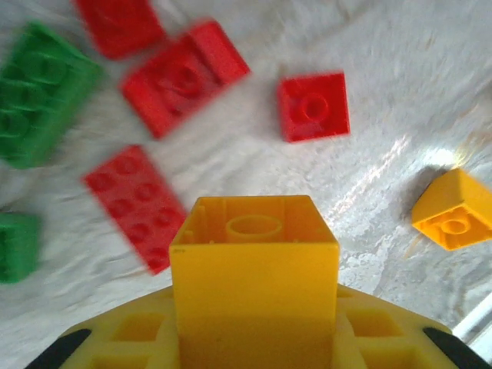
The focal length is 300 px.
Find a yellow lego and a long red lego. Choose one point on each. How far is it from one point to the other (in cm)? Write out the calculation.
Yellow lego: at (451, 213), depth ≈ 16.5 cm
Long red lego: at (127, 184), depth ≈ 15.3 cm
Offset across the image ≈ 17.5 cm
Depth offset = 16.5 - 15.3 = 1.2 cm
Straight-line distance = √(offset across the image² + depth offset²) = √(17.5² + 1.2²) = 17.5 cm
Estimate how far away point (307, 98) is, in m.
0.151
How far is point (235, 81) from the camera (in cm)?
14.7
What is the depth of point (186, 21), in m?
0.160
